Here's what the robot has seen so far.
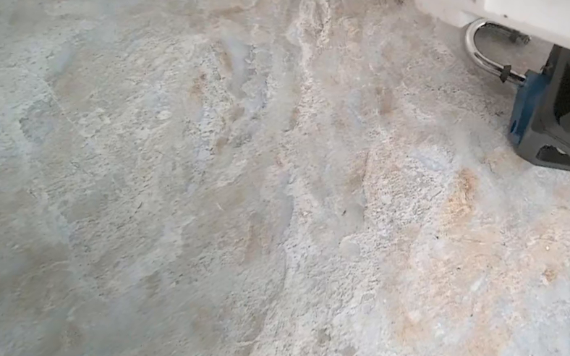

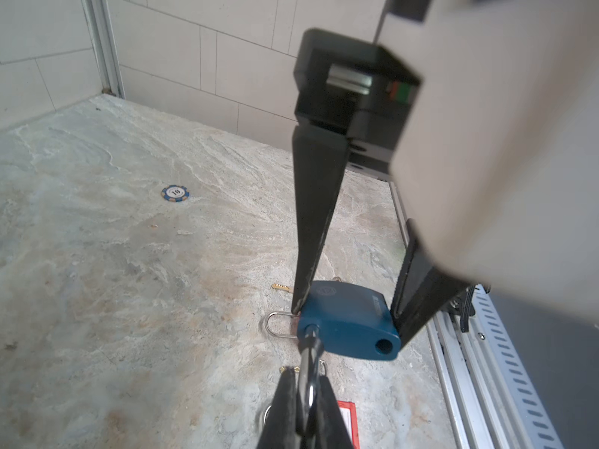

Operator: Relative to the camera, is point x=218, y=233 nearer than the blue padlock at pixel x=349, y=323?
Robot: No.
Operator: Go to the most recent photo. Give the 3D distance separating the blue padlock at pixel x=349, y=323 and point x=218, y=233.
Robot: 309mm.
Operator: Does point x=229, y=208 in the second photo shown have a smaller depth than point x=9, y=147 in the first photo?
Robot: No.
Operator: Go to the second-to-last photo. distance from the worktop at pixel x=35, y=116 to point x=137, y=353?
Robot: 117mm.
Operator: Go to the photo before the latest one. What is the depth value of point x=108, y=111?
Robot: 267mm.
